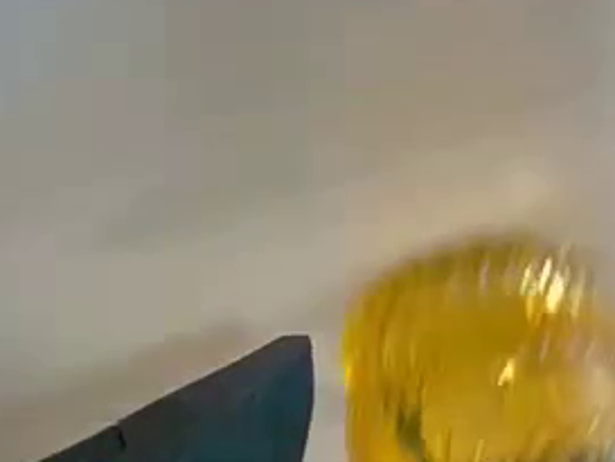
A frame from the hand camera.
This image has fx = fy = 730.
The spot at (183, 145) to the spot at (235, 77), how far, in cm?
1.6cm
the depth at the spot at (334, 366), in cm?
17.8cm
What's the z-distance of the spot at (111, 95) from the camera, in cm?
10.9cm
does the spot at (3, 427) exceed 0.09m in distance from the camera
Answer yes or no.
yes
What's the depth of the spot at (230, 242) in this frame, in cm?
13.7cm
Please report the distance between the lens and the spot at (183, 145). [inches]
4.6in
